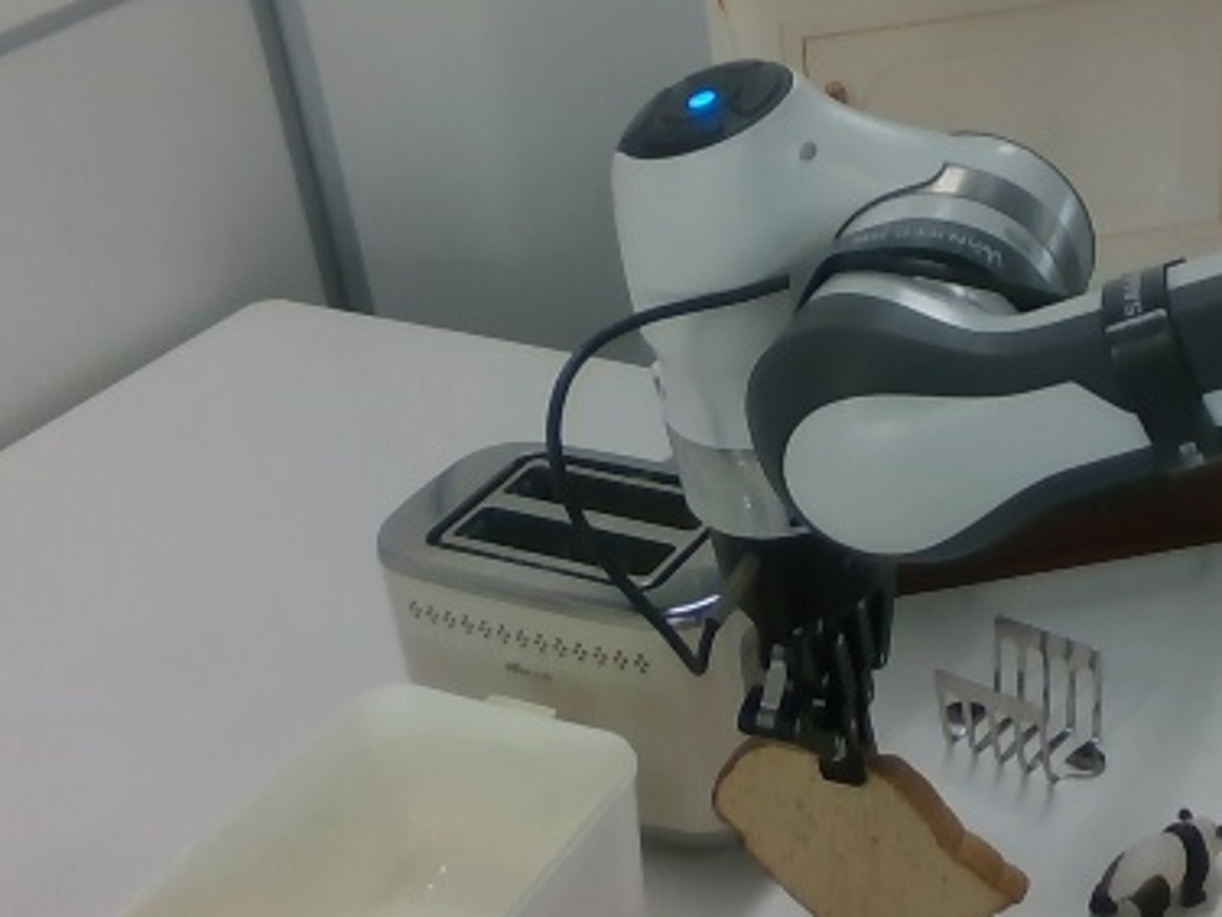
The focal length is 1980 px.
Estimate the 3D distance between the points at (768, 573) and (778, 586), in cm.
0.8
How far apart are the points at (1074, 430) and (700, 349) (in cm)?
17.4
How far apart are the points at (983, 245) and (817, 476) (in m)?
0.103
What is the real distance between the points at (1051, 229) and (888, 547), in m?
0.136
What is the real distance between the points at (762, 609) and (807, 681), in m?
0.046
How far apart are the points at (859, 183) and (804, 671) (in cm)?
23.9
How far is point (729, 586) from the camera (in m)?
0.857
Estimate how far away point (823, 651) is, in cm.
87.8
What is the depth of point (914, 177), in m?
0.711
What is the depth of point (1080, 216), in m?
0.736
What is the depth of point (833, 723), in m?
0.912
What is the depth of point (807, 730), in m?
0.872
